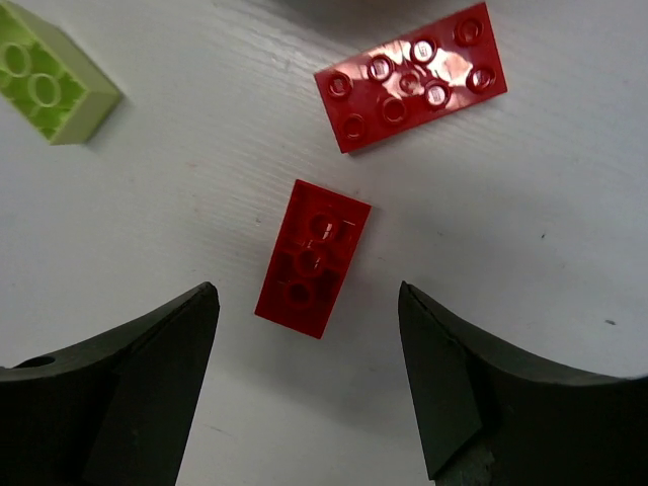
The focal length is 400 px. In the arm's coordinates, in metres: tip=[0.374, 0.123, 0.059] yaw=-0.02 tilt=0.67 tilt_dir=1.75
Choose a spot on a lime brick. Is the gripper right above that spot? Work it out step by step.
Lime brick: pixel (45, 86)
Spot straight below the gripper: (316, 278)
Offset right in the picture ≈ -0.114 m
Offset up in the picture ≈ 0.077 m
Picture right, in the arm's axes = (cos(yaw), sin(yaw)) = (cos(-0.02), sin(-0.02)) = (1.000, -0.020)
Picture up, in the arm's axes = (-sin(yaw), cos(yaw)) = (0.020, 1.000)
Move = offset right × picture right + offset up × picture up = -0.114 × (1.000, -0.020) + 0.077 × (0.020, 1.000) = (-0.112, 0.079) m
New position = tip + move = (0.374, 0.123) + (-0.112, 0.079) = (0.262, 0.202) m
Length of the move = √((-0.112)² + 0.079²) = 0.137 m
Lined up (within 0.02 m)? 0.137 ≥ 0.02, so no
